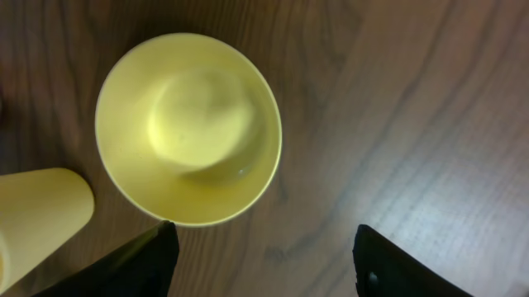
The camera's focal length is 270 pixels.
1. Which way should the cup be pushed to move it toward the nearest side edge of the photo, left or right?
left
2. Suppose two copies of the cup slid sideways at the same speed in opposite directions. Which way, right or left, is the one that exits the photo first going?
left
